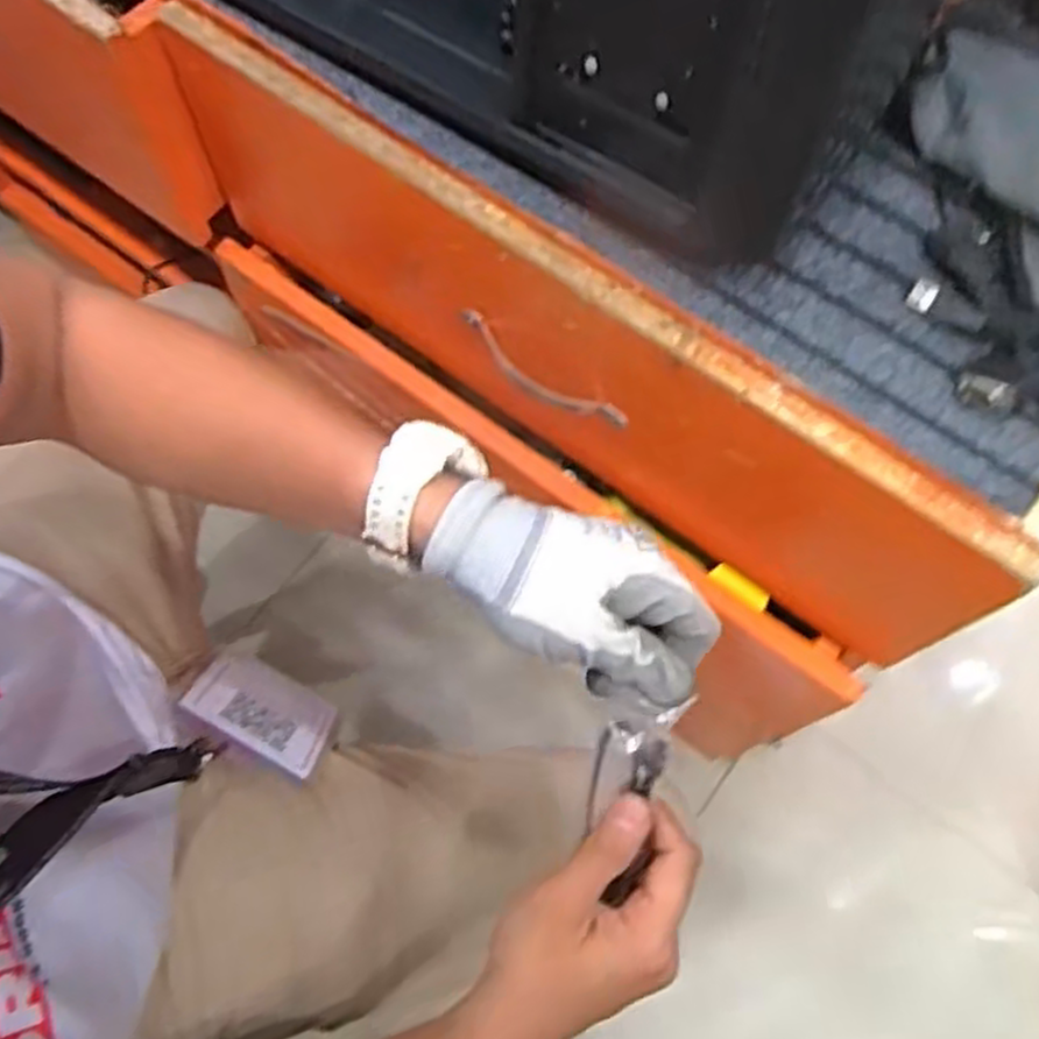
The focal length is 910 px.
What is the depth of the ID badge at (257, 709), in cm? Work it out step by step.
Edge pixels: (194, 681), (328, 743)
Real size ≈ 10.0 cm
Size in the image = √((328 − 194)² + (743 − 681)²) = 148 px
Depth = focal length × real size ÷ size in the image = 910 × 10.0 ÷ 148 = 61.5 cm
